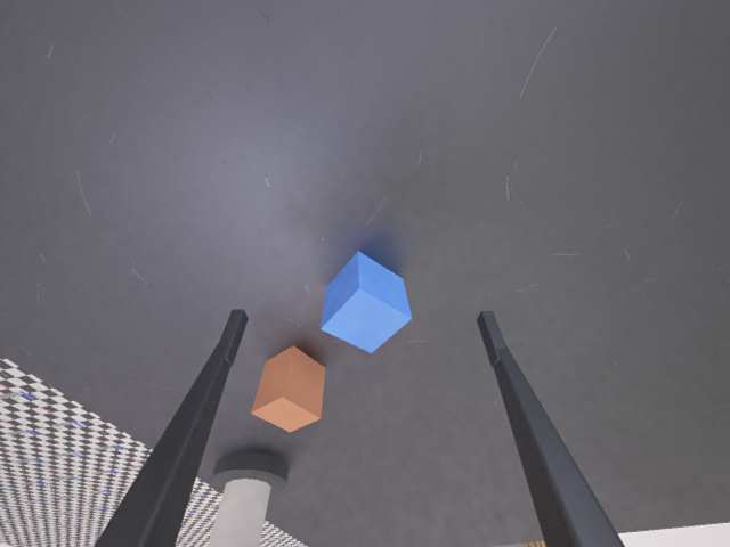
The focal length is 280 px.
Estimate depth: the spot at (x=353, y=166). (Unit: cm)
~14.3 cm

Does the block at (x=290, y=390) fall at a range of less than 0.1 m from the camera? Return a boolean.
false

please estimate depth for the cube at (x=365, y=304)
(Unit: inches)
~5.9 in

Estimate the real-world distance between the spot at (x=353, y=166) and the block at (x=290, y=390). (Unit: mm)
~152 mm

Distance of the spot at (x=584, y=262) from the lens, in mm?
~184 mm

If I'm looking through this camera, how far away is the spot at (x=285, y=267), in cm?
~17.8 cm

